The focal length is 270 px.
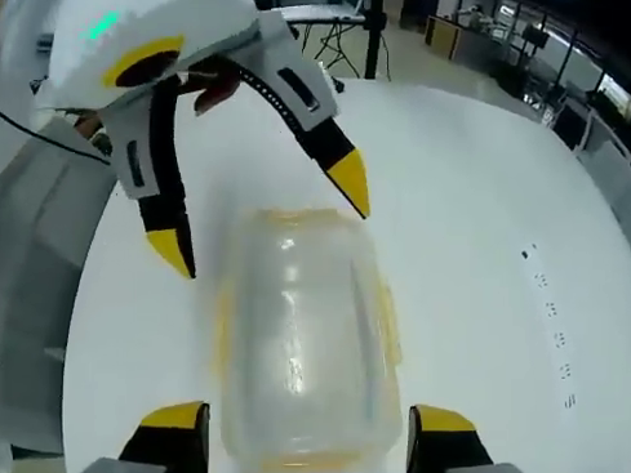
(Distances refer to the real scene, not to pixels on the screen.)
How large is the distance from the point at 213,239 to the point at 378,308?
18.8cm

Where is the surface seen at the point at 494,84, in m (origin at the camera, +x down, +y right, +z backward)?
(-2.431, 2.697, -2.987)

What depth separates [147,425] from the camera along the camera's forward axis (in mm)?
66

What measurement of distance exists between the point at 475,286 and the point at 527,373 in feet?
0.39

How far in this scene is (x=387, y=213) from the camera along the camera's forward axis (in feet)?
1.03

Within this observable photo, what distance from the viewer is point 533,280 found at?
27.0 cm

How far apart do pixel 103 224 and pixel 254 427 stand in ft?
1.08

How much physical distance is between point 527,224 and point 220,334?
0.44 m

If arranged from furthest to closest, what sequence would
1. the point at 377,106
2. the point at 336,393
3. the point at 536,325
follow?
the point at 377,106
the point at 536,325
the point at 336,393

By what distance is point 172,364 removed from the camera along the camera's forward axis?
20.3 cm

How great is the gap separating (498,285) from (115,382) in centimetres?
43.0

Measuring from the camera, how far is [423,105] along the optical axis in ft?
1.67

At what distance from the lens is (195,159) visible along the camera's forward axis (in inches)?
14.55

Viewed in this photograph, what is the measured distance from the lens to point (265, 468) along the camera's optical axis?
0.16 m

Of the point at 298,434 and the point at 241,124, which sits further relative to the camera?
the point at 241,124

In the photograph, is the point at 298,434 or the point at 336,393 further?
the point at 336,393

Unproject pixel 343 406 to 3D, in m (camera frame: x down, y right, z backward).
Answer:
(0.139, 0.025, -0.191)

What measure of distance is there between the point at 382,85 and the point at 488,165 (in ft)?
1.00

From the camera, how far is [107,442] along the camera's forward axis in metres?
0.14

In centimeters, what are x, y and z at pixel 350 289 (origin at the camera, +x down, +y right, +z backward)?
(5.0, 3.4, -25.5)

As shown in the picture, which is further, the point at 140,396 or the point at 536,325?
the point at 536,325

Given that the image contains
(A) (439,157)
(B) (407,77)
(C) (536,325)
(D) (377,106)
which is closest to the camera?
(C) (536,325)

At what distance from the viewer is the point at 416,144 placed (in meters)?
0.41
